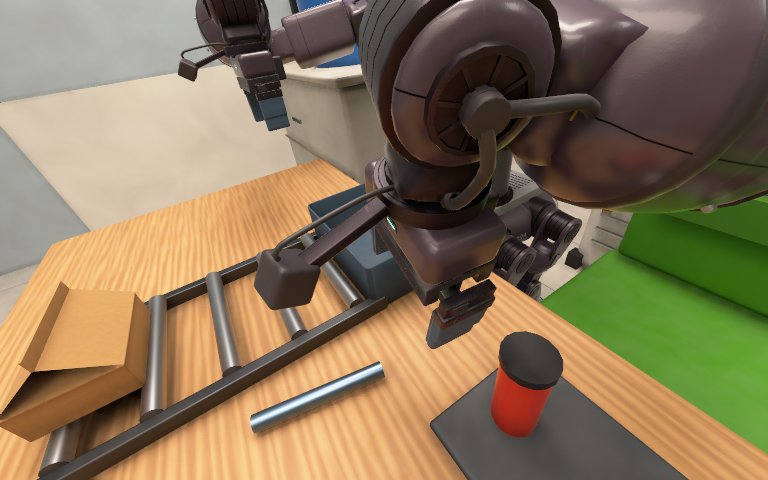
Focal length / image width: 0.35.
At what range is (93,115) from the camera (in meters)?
1.951

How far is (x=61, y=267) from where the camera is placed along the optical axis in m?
0.597

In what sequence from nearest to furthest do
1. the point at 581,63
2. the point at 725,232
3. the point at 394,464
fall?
the point at 581,63, the point at 394,464, the point at 725,232

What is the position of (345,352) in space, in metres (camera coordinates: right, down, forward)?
(-0.047, 0.138, 0.361)

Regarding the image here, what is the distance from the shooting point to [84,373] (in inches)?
11.33

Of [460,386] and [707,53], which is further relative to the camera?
[460,386]

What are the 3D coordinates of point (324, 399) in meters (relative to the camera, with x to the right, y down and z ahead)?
(-0.062, 0.166, 0.305)

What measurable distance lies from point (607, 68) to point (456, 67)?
0.234 feet

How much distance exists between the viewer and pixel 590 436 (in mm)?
256

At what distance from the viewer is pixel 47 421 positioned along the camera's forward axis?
28.3 cm

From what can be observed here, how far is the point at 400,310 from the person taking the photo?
15.88 inches

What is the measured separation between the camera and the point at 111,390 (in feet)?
0.994

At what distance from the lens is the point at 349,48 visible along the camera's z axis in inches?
31.36

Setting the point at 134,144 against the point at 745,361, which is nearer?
the point at 745,361

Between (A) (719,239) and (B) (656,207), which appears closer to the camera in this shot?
(B) (656,207)

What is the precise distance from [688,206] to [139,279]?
2.349 feet

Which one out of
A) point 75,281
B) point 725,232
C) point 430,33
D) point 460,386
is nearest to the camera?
point 430,33

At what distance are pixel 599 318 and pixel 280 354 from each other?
710mm

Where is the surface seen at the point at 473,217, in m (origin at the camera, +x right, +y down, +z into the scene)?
(0.050, -0.013, 0.164)

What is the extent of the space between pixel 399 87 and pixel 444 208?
0.226ft

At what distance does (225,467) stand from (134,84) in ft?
8.616

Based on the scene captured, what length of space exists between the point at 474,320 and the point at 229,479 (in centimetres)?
26.9

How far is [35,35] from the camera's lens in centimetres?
169.3
